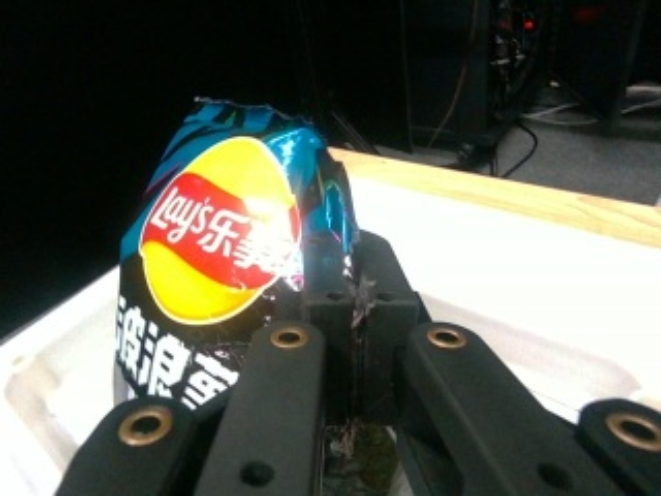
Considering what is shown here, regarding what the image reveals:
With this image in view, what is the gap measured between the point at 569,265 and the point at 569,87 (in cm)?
170.6

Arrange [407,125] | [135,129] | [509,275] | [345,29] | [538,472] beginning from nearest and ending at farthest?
[538,472]
[509,275]
[135,129]
[345,29]
[407,125]

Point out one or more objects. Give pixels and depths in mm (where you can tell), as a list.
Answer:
- tray (523, 362): 250 mm
- chip bag (222, 271)

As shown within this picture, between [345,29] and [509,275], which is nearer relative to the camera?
[509,275]

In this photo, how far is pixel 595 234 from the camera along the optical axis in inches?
14.63

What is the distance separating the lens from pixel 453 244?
1.181ft

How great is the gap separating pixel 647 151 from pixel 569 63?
0.445 metres

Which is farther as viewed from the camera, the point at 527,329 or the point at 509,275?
the point at 509,275

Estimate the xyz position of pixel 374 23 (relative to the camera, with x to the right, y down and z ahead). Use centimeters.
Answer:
(12.9, -66.2, 133.4)

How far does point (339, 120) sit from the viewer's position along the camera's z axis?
1.506 m

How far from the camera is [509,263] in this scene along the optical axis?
1.097 feet

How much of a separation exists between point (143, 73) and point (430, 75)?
847 millimetres

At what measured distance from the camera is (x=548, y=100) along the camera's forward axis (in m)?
1.906

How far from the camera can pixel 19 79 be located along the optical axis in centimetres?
75.9

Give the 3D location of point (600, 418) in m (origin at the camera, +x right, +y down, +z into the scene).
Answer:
(0.034, 0.022, 0.060)

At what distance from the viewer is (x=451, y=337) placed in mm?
75

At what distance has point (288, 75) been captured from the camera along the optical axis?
1406mm

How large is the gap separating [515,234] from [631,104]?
176.4cm
